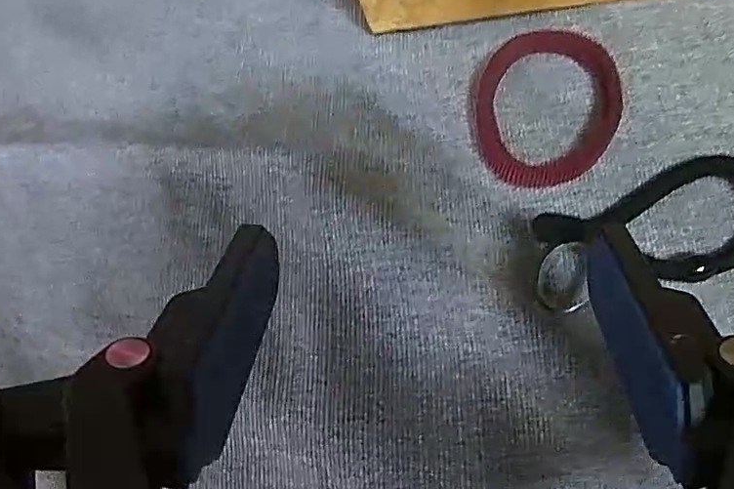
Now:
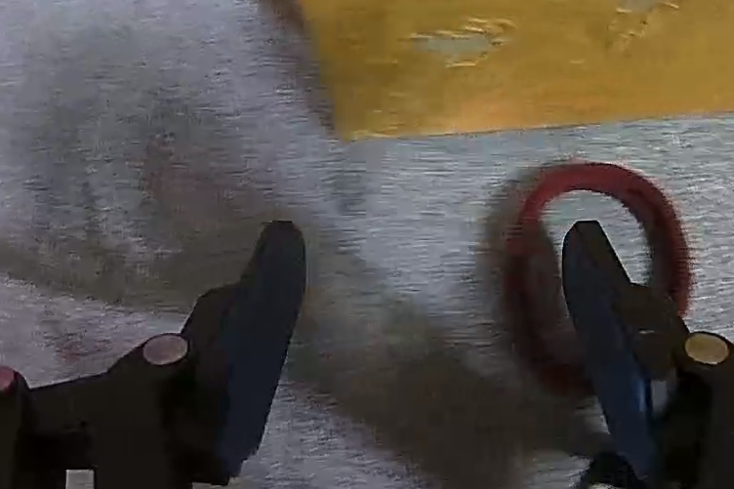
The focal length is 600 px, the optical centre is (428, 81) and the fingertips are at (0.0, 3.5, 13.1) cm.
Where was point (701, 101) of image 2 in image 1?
out of view
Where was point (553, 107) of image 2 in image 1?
out of view
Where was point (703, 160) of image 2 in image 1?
[643, 29]
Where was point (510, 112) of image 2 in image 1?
out of view
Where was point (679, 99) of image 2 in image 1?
out of view
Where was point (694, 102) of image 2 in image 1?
out of view
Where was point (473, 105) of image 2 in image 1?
out of view
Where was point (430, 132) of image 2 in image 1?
[433, 21]
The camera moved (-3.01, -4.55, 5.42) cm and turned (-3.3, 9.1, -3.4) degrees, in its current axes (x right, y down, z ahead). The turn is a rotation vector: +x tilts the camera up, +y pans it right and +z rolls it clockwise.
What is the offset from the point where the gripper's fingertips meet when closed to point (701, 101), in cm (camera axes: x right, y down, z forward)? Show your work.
Match in image 1: out of view, so can't triangulate
Depth by eye ~ 14.3 cm
Right of the camera ~ 7.0 cm
Down from the camera ~ 0.5 cm
From the fingertips = (right, down, depth) - fingertips = (7.0, 0.5, 14.3) - (0.0, 3.5, 13.1) = (7.0, -3.0, 1.2) cm
Between the fingers? no
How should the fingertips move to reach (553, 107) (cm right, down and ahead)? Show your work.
Match in image 1: out of view, so can't triangulate
Depth by eye ~ 13.9 cm
Right of the camera = (x - centre x) * depth / focal length = (553 - 428) * 13.9 / 600 = 2.9 cm
Down from the camera = (y - centre y) * depth / focal length = (107 - 81) * 13.9 / 600 = 0.6 cm
From the fingertips = (right, down, depth) - fingertips = (2.9, 0.6, 13.9) - (0.0, 3.5, 13.1) = (2.9, -2.9, 0.8) cm
Between the fingers? no
